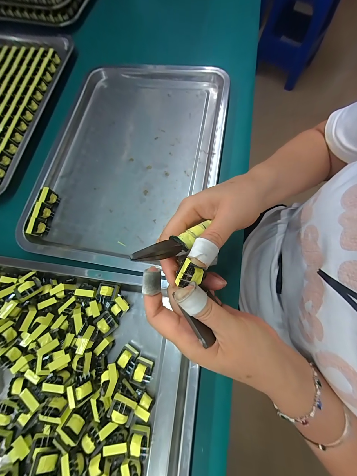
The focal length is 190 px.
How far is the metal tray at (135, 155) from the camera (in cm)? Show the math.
Opposite edges: (184, 66), (85, 262)
Real size ≈ 36.8 cm
Apparent size = √((184 - 85)² + (262 - 66)²) = 220 px
Distance = focal length × real size / apparent size = 190 × 36.8 / 220 = 31.8 cm
